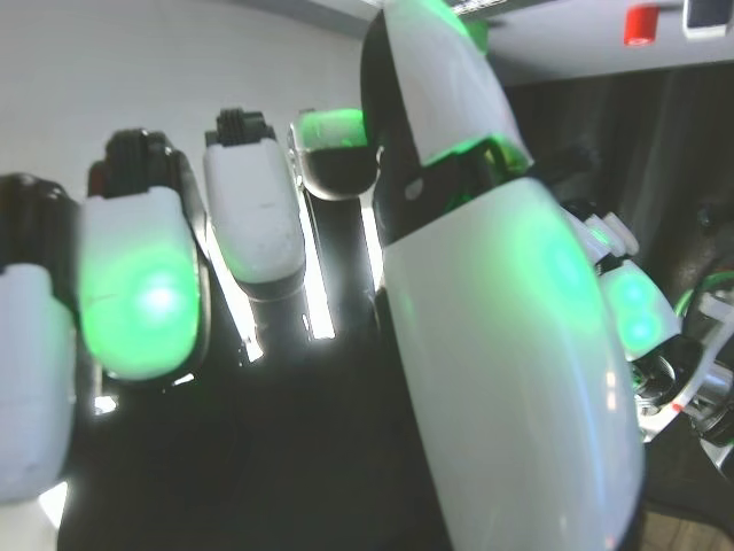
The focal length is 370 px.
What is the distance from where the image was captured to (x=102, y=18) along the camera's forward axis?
0.849 ft

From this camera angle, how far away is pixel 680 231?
1.978ft

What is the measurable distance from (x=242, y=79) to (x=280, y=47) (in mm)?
56

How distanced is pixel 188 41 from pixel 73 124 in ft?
0.389

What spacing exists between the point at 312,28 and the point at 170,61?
157 mm

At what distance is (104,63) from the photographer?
0.877ft

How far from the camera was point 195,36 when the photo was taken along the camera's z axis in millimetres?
304

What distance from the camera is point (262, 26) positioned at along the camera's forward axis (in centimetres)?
33.9

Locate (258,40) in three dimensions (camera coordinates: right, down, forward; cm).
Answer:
(-10.6, -24.5, 34.1)

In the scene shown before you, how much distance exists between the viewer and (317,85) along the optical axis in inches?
15.50

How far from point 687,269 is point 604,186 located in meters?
0.203

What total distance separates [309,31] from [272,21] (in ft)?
0.139

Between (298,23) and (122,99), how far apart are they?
194 millimetres

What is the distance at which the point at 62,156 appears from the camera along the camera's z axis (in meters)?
0.264

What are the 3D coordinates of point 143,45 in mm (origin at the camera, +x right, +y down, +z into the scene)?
(-182, -202, 281)

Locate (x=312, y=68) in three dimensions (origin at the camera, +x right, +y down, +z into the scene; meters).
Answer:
(-0.061, -0.244, 0.385)

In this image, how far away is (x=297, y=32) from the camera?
36.4cm

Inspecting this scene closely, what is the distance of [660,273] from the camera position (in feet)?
2.071
